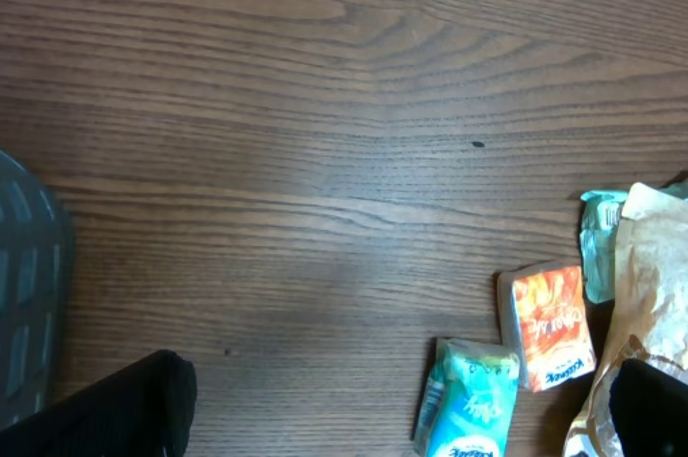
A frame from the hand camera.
the orange packet at [541, 303] len	8cm
the orange packet at [541, 303] width across	6cm
range to the orange packet at [541, 303]	28cm
the teal packet at [471, 386] camera depth	26cm
